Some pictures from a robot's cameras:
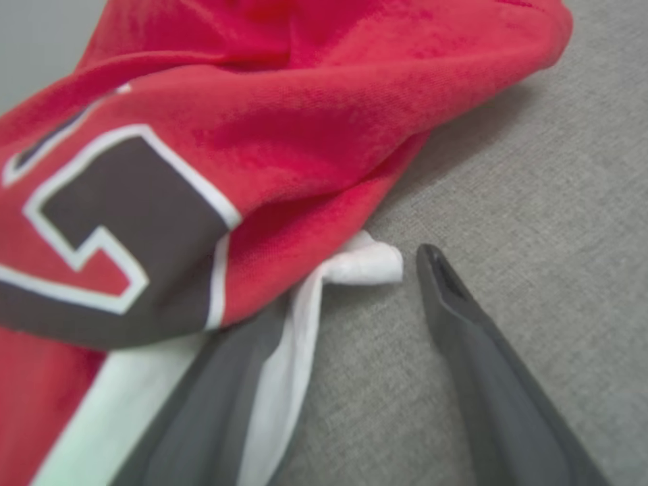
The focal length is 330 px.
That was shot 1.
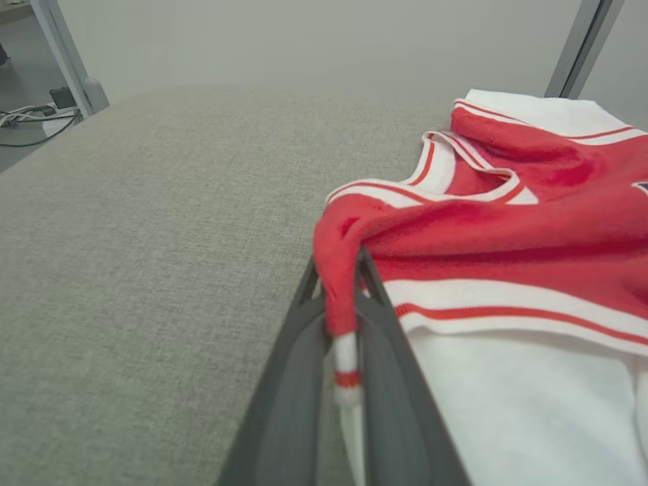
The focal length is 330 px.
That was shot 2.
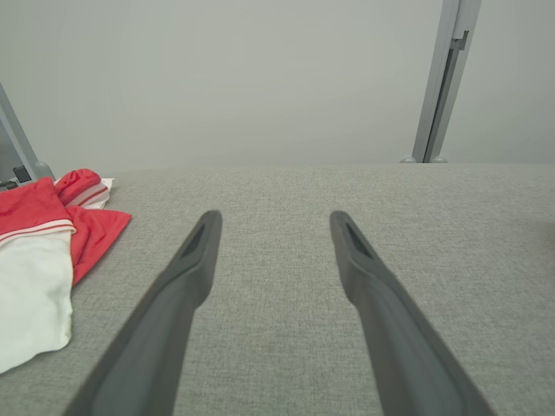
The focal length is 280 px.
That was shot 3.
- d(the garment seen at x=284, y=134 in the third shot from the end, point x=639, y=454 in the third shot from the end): 10.6 centimeters.
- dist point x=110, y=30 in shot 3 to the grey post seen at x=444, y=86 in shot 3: 69.2 centimeters.
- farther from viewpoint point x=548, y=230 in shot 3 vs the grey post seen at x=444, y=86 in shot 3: The grey post seen at x=444, y=86 in shot 3.
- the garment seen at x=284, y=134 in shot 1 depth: 8.2 centimeters.
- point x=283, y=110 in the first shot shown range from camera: 7.9 centimeters.
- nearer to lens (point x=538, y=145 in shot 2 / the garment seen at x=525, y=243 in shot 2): The garment seen at x=525, y=243 in shot 2.
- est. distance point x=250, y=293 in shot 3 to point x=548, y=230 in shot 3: 25.2 centimeters.
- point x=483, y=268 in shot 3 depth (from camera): 19.8 centimeters.
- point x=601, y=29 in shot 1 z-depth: 13.0 centimeters.
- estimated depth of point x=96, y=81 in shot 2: 75.6 centimeters.
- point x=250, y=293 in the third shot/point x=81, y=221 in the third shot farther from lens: Point x=81, y=221 in the third shot.
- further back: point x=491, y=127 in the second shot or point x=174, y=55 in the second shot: Point x=174, y=55 in the second shot.
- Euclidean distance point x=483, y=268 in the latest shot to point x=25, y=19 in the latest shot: 87.6 centimeters.
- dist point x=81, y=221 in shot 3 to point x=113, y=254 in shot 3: 5.9 centimeters.
